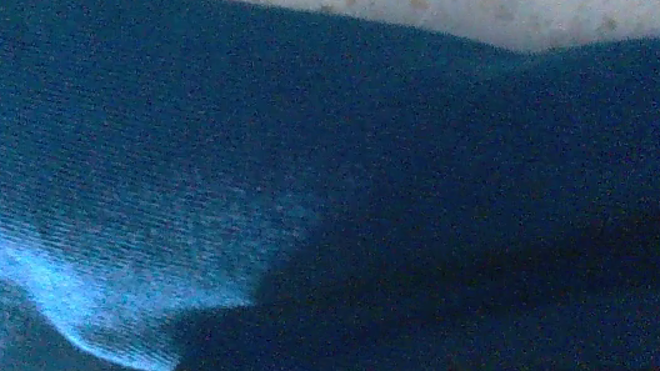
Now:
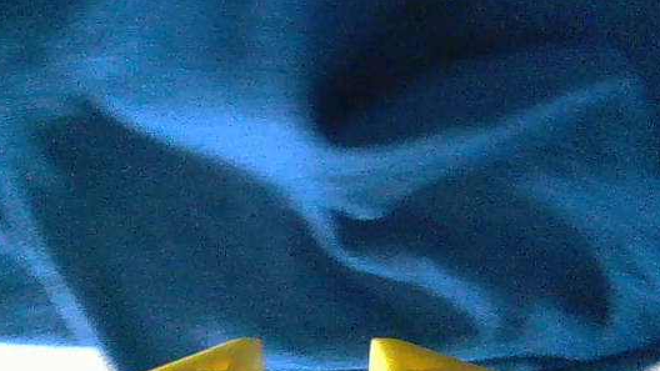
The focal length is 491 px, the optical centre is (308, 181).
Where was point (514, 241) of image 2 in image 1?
out of view
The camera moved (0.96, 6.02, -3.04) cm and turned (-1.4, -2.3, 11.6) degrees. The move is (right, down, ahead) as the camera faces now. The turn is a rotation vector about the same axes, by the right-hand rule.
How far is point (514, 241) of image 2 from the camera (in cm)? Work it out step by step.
Match in image 1: out of view, so can't triangulate
Depth ≈ 12.8 cm
